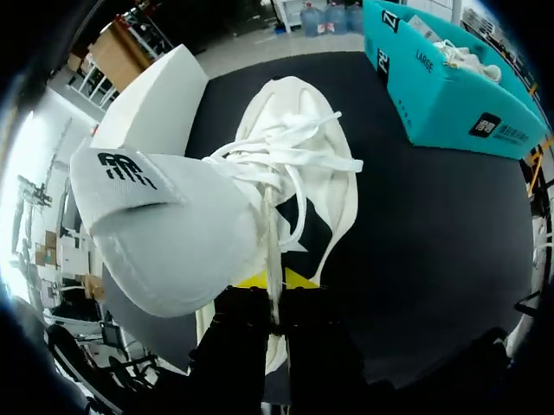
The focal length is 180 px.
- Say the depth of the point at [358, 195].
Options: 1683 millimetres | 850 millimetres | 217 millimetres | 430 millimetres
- 217 millimetres
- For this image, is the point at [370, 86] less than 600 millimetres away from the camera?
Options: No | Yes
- Yes
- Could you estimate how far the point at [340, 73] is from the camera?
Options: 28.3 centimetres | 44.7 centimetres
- 28.3 centimetres
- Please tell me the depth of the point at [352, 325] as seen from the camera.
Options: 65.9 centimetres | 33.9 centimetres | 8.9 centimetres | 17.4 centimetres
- 17.4 centimetres
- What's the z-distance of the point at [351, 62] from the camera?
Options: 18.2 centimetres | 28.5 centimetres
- 28.5 centimetres
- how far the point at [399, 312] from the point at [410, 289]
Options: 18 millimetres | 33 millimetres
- 33 millimetres
